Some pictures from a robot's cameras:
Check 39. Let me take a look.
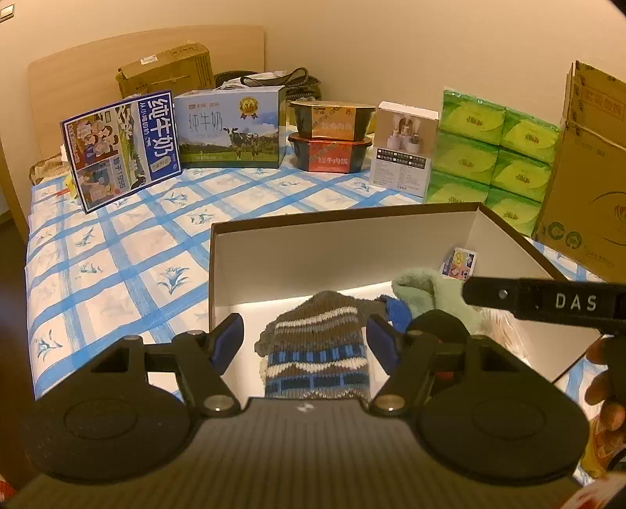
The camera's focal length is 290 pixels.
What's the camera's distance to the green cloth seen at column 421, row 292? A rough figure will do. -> 29 cm
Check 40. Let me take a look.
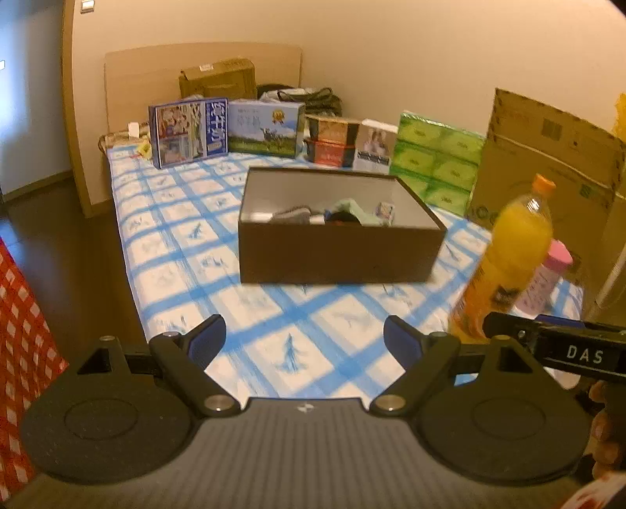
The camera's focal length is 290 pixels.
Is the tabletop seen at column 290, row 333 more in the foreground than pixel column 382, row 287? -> Yes
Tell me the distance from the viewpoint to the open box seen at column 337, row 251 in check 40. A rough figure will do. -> 45 cm
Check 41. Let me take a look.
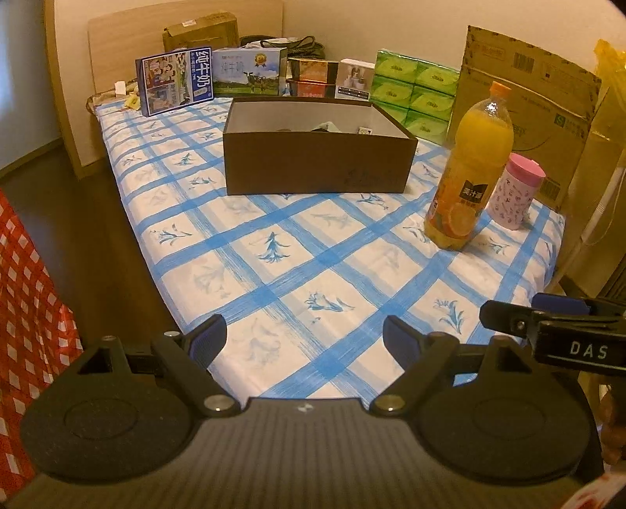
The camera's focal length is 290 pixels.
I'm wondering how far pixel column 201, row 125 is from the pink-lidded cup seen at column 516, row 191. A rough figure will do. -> 82 cm
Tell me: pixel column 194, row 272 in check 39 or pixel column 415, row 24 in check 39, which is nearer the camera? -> Pixel column 194, row 272 in check 39
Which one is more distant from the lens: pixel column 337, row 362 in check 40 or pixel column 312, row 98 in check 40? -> Pixel column 312, row 98 in check 40
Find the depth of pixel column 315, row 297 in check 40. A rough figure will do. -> 46 cm
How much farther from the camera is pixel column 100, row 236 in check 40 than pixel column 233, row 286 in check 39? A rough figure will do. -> 107 cm
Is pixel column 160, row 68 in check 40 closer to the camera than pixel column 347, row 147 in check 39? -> No
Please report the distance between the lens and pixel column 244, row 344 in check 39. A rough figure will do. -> 30 cm
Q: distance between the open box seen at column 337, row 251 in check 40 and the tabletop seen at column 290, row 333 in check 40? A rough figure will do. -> 14 cm
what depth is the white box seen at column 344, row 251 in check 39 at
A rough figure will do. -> 33 cm
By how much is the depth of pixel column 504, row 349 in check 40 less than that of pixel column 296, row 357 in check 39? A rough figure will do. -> 17 cm
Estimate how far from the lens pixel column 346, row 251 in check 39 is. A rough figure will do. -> 33 cm
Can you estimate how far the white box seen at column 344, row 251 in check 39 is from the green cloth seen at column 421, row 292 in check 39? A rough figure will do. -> 10 cm
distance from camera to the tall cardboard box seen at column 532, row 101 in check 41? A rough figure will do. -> 49 cm
